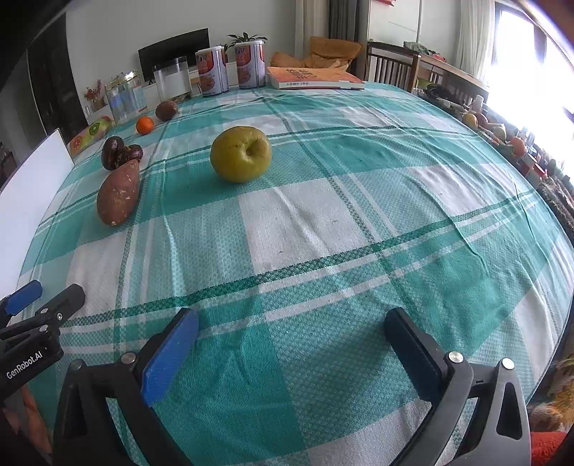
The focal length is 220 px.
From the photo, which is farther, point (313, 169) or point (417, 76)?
point (417, 76)

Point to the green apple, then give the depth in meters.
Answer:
(240, 154), 0.150 meters

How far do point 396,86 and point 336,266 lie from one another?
2.187 metres

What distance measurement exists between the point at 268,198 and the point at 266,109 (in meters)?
0.220

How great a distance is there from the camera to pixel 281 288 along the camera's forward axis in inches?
4.73

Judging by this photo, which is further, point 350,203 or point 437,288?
point 350,203

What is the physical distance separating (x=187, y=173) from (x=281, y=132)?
0.390ft

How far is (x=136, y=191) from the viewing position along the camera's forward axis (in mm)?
163

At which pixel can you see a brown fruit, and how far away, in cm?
(166,110), 28.7 cm

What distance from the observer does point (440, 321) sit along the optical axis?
10.4 centimetres

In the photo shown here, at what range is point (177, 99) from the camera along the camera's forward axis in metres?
0.370

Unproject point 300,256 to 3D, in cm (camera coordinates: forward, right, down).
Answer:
(13.3, 0.6, 0.6)

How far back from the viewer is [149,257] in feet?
0.433

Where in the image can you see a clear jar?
(126, 97)

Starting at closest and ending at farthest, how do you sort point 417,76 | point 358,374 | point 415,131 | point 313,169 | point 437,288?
point 358,374 < point 437,288 < point 313,169 < point 415,131 < point 417,76

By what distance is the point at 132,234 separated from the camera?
0.477 ft

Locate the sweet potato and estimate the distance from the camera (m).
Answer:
(118,192), 0.139 m

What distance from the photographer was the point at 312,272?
127mm

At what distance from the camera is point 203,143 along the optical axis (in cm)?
22.9

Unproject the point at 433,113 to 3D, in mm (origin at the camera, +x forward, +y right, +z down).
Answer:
(347, 318, -296)

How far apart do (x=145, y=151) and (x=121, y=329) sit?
24.9cm
